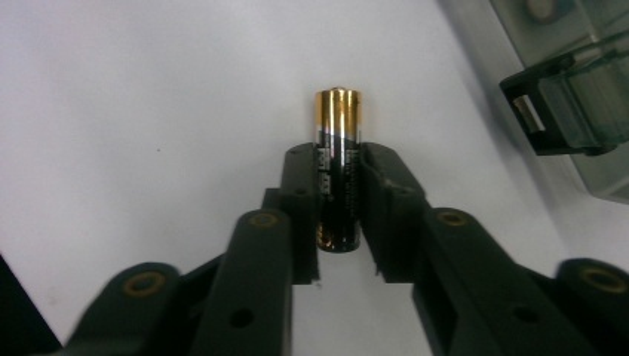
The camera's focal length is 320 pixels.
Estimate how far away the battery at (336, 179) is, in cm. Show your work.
Real span ≈ 4.4 cm
Endpoints: (336, 251), (338, 88)
Span in pixels = √((338 − 336)² + (251 − 88)²) = 163 px
Distance from the camera = focal length × real span ÷ span in pixels = 320 × 4.4 ÷ 163 = 8.6 cm
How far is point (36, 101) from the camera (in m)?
0.107
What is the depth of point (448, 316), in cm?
6.6
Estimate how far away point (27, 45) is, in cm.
10.5
